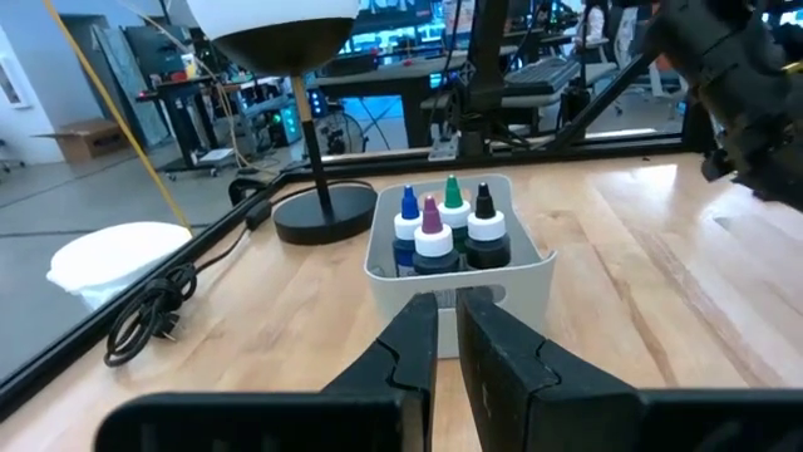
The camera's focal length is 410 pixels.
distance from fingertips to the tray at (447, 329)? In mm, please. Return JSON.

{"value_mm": 203}

